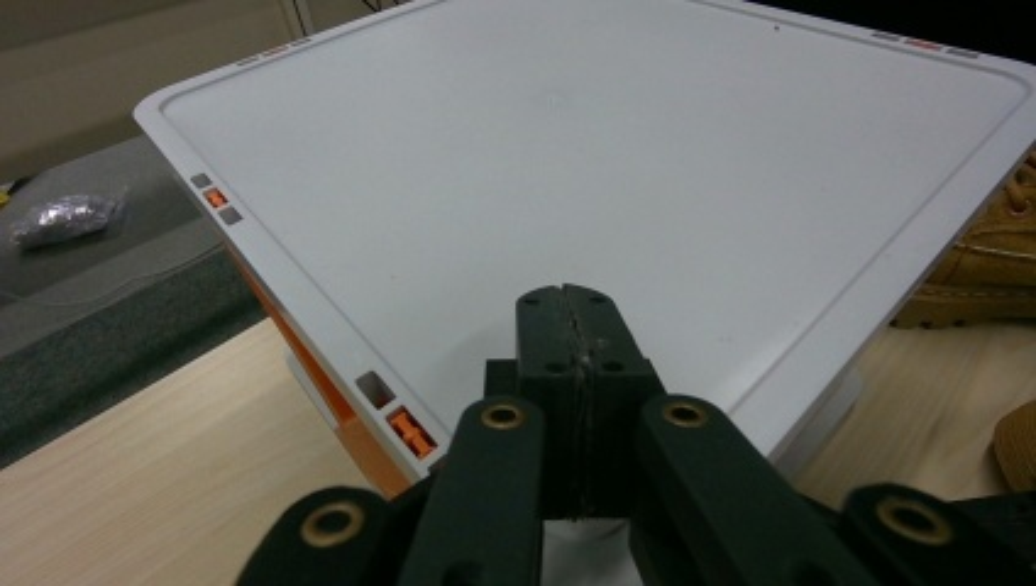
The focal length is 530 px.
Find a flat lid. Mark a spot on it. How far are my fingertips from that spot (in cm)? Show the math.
Where the fingertips would meet: pixel (562, 328), depth ≈ 11.4 cm
Flat lid: pixel (612, 172), depth ≈ 16.2 cm
Ahead = object depth − fingertip depth = 16.2 − 11.4 = 4.8 cm
Right of the fingertips ≈ 1.9 cm
Down from the fingertips ≈ -4.4 cm
Straight-line distance = √(ahead² + right² + down²) = √(4.8² + 1.9² + (-4.4)²) = 6.8 cm
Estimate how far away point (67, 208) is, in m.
1.501
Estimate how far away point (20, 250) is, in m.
1.450
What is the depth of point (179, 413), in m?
0.312
